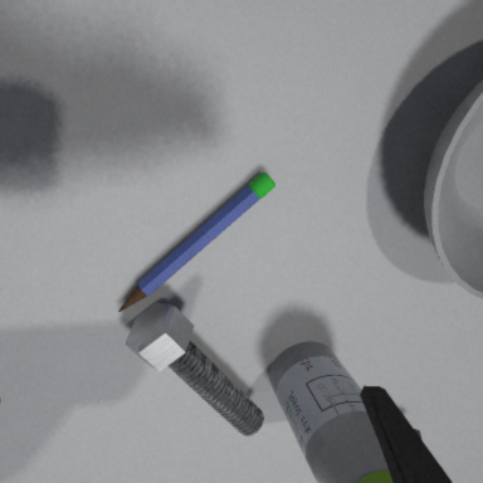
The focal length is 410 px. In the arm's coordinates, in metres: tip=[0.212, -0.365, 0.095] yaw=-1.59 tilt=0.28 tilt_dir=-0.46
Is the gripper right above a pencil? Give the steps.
Pencil: at (201, 238)
Going straight down, the gripper lands at: (152, 238)
Error right in the picture ~ 0.025 m
Error up in the picture ~ 0.001 m
Picture right, in the arm's axes = (cos(yaw), sin(yaw)) = (cos(-1.59), sin(-1.59)) = (-0.019, -1.000)
Picture up, in the arm's axes = (-sin(yaw), cos(yaw)) = (1.000, -0.019)
Move = error right * picture right + error up * picture up = 0.025 * (-0.019, -1.000) + 0.001 * (1.000, -0.019) = (0.001, -0.025) m
New position = tip + move = (0.212, -0.365) + (0.001, -0.025) = (0.213, -0.390) m
Distance to move = sqrt(0.001**2 + (-0.025)**2) = 0.025 m
Lined up (within 0.02 m)? 0.025 >= 0.02, so no
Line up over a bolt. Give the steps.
Bolt: at (167, 342)
Going straight down, the gripper lands at: (152, 238)
Error right in the picture ~ 0.004 m
Error up in the picture ~ -0.047 m
Picture right, in the arm's axes = (cos(yaw), sin(yaw)) = (cos(-1.59), sin(-1.59)) = (-0.019, -1.000)
Picture up, in the arm's axes = (-sin(yaw), cos(yaw)) = (1.000, -0.019)
Move = error right * picture right + error up * picture up = 0.004 * (-0.019, -1.000) + (-0.047) * (1.000, -0.019) = (-0.047, -0.003) m
New position = tip + move = (0.212, -0.365) + (-0.047, -0.003) = (0.165, -0.368) m
Distance to move = sqrt((-0.047)**2 + (-0.003)**2) = 0.047 m
Lined up to begin with (within 0.02 m)? 0.047 >= 0.02, so no
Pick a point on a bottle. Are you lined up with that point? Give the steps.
Bottle: at (327, 415)
Going straight down, the gripper lands at: (152, 238)
Error right in the picture ~ 0.084 m
Error up in the picture ~ -0.082 m
Picture right, in the arm's axes = (cos(yaw), sin(yaw)) = (cos(-1.59), sin(-1.59)) = (-0.019, -1.000)
Picture up, in the arm's axes = (-sin(yaw), cos(yaw)) = (1.000, -0.019)
Move = error right * picture right + error up * picture up = 0.084 * (-0.019, -1.000) + (-0.082) * (1.000, -0.019) = (-0.084, -0.082) m
New position = tip + move = (0.212, -0.365) + (-0.084, -0.082) = (0.128, -0.447) m
Distance to move = sqrt((-0.084)**2 + (-0.082)**2) = 0.117 m
Lined up (within 0.02 m)? 0.117 >= 0.02, so no
